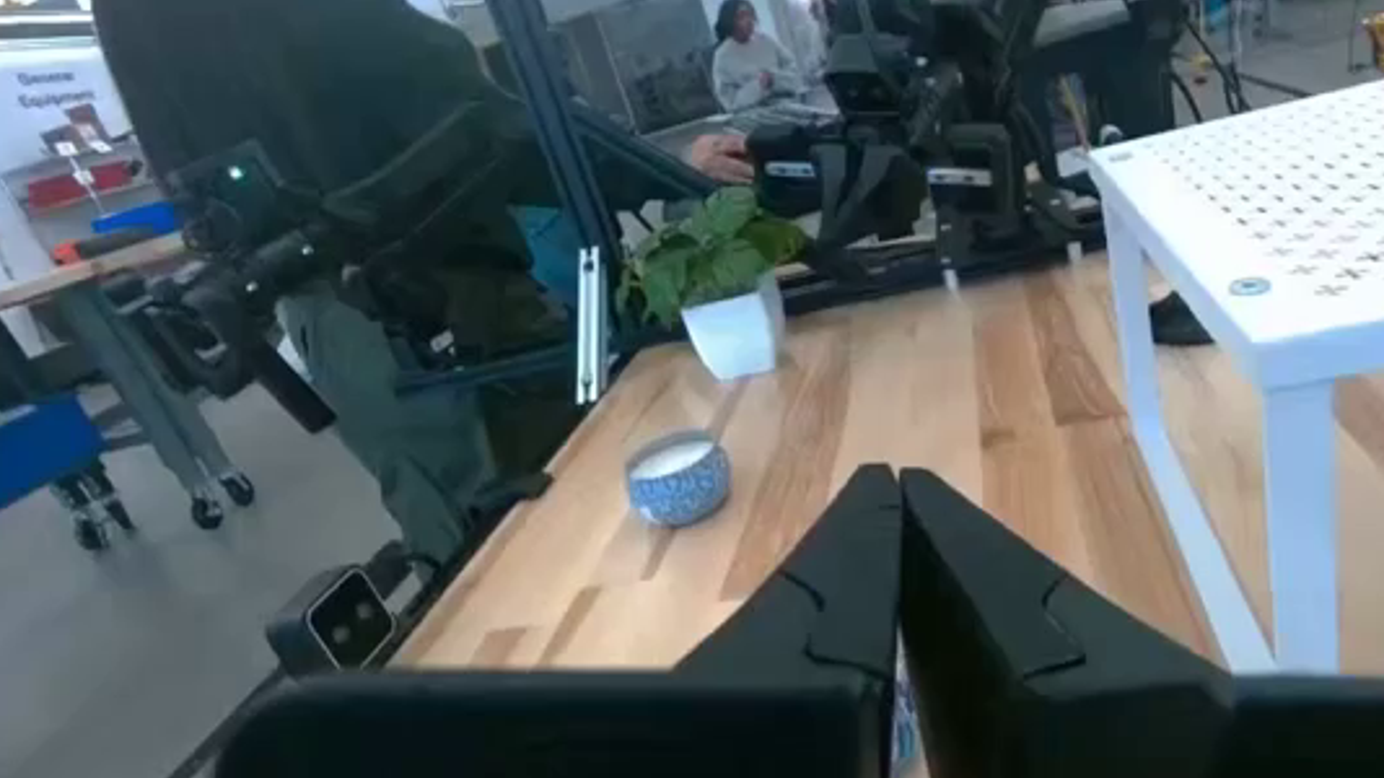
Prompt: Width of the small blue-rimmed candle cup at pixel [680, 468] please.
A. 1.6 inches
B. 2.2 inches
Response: B. 2.2 inches

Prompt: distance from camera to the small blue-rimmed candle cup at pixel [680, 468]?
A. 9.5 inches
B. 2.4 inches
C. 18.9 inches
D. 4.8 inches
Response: C. 18.9 inches

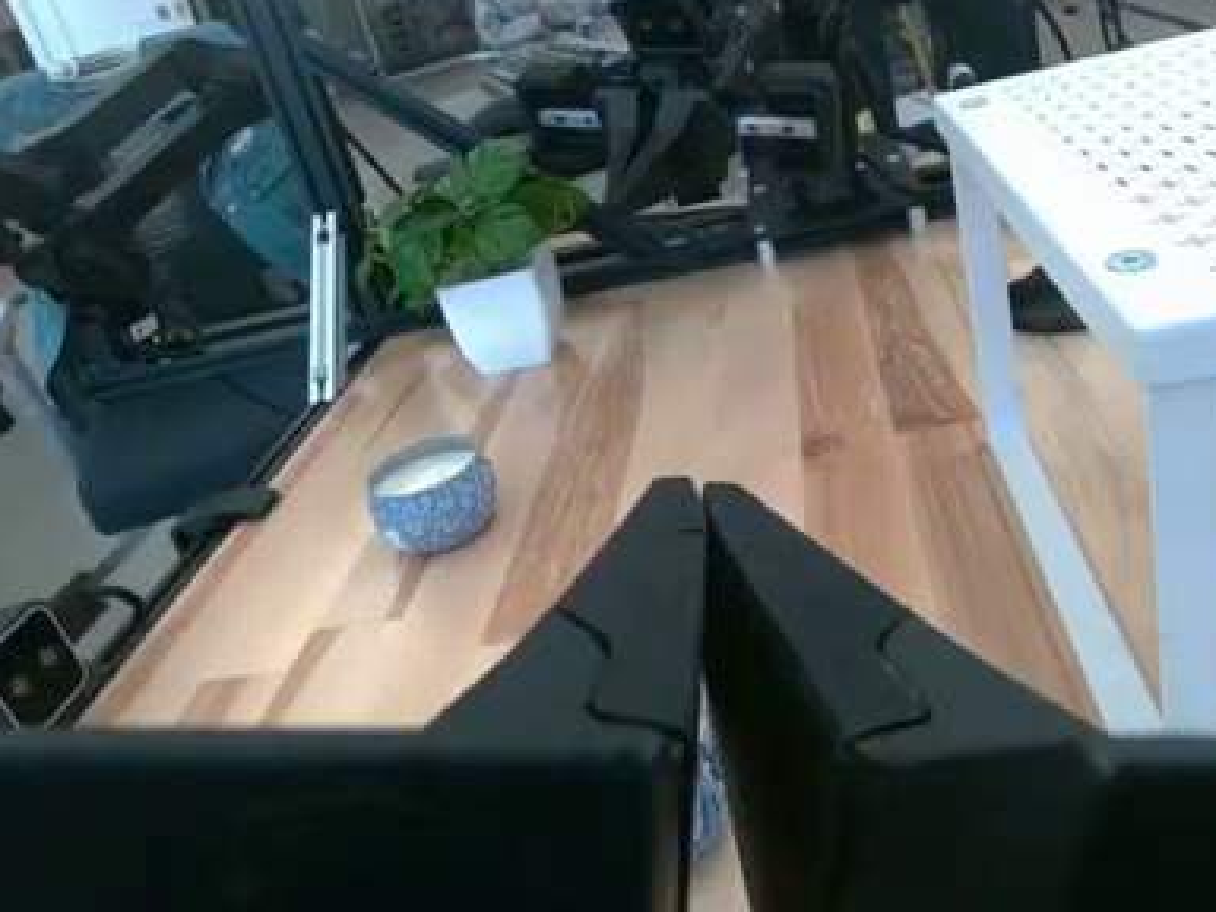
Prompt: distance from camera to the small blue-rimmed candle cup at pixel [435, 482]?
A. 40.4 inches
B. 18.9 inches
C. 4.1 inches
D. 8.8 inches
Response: B. 18.9 inches

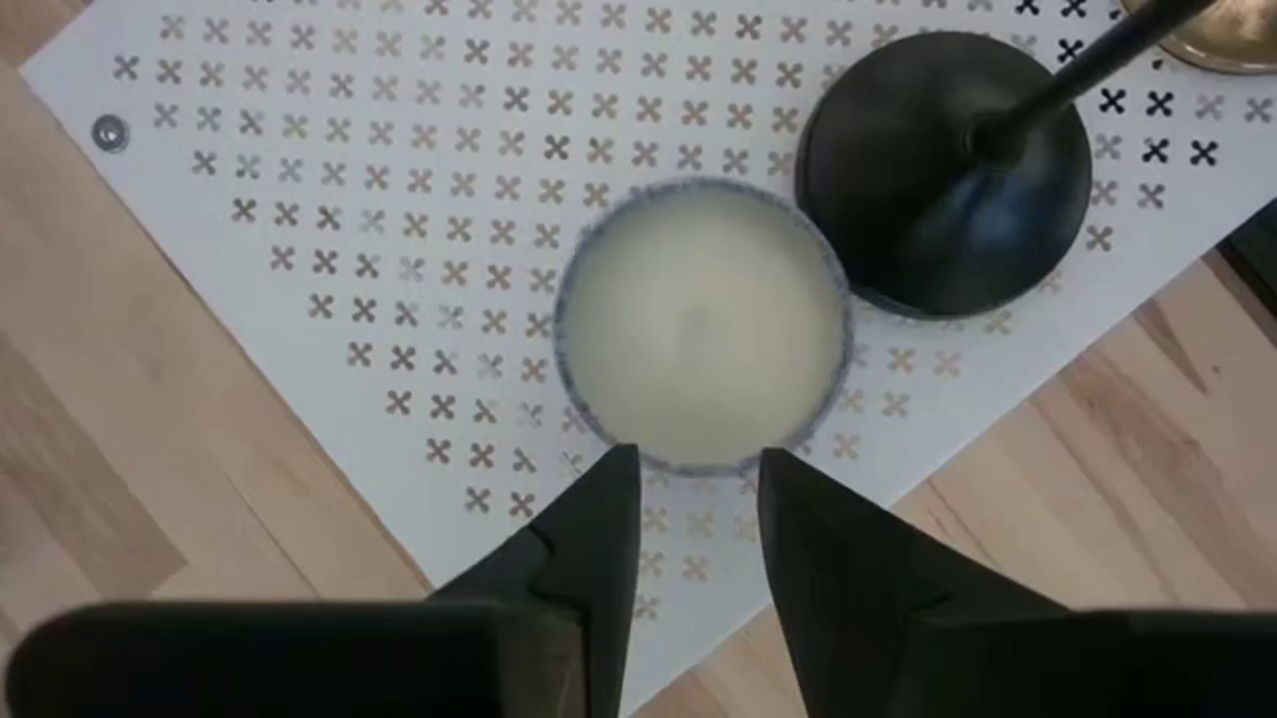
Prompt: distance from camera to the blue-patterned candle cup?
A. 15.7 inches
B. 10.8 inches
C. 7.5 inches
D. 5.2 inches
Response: D. 5.2 inches

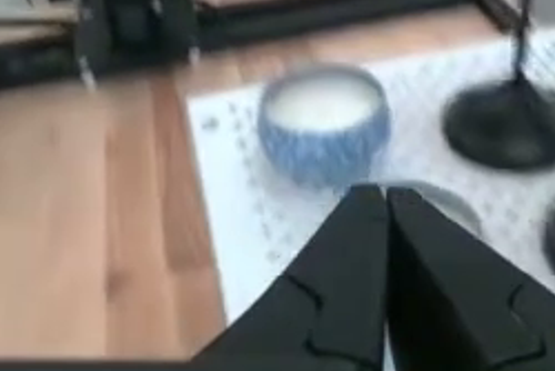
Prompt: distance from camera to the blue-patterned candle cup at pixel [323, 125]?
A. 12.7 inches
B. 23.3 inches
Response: A. 12.7 inches

